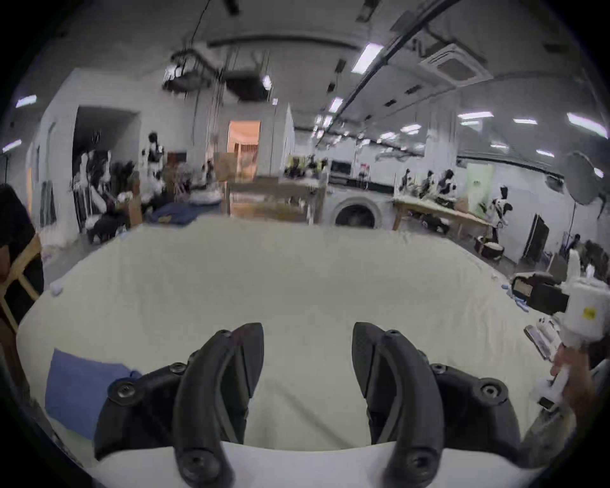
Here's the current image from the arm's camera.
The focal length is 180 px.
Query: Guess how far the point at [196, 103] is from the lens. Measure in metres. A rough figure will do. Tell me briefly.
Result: Its depth is about 3.9 metres.
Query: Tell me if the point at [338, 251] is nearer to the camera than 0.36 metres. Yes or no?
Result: No.
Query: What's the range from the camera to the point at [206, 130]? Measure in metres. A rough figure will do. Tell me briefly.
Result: It's about 4.4 metres away.
